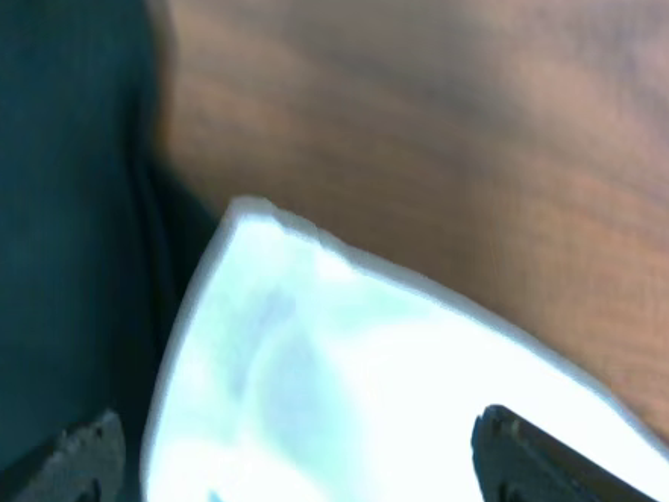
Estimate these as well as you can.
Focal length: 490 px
- In this picture, how far from the camera is the surface at (x=357, y=117)?
1) 29.0 cm
2) 15.1 cm
- 2) 15.1 cm
- In this picture, how far from the camera is the surface at (x=307, y=255)?
1) 26.6 cm
2) 7.2 cm
3) 13.8 cm
- 3) 13.8 cm
- In this picture, how far from the camera is the surface at (x=527, y=451)?
1) 16.9 cm
2) 3.5 cm
3) 7.7 cm
- 3) 7.7 cm
